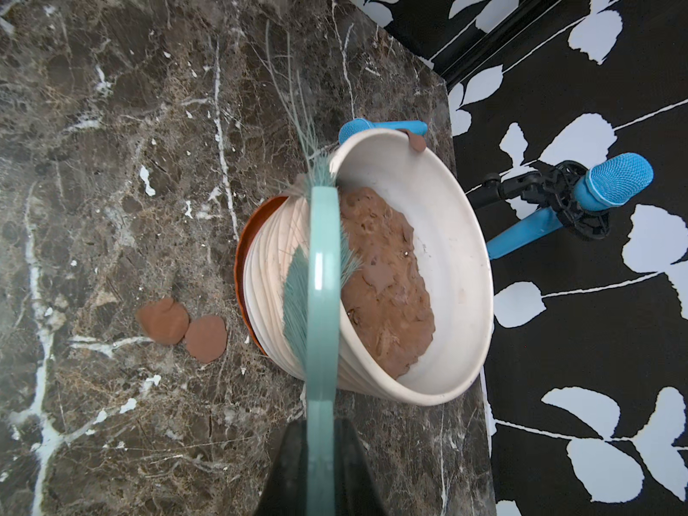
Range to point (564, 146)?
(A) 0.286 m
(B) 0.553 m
(B)
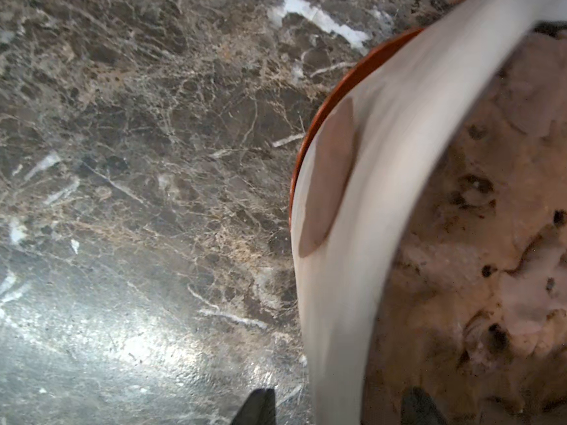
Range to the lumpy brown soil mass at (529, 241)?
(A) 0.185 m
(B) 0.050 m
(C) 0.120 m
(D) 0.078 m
(C)
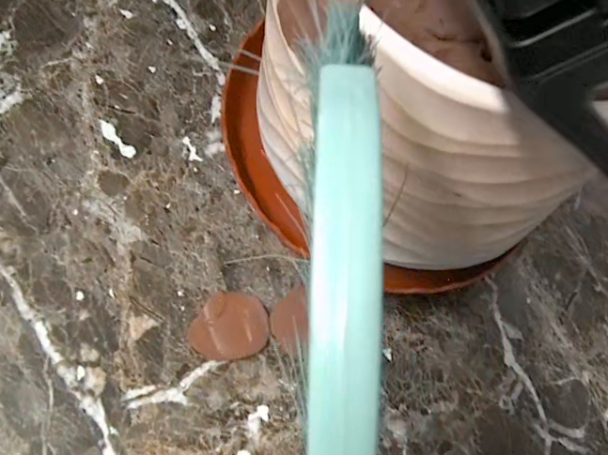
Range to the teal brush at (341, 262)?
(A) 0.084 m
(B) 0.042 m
(A)
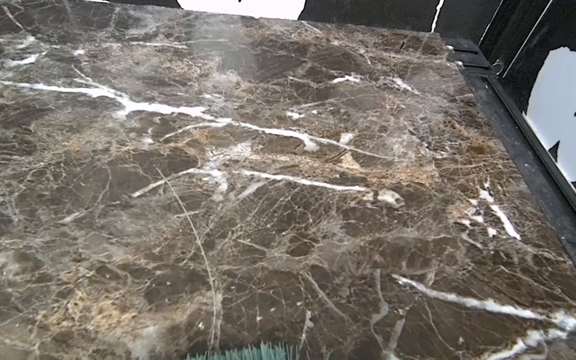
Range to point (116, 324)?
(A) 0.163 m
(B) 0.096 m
(A)
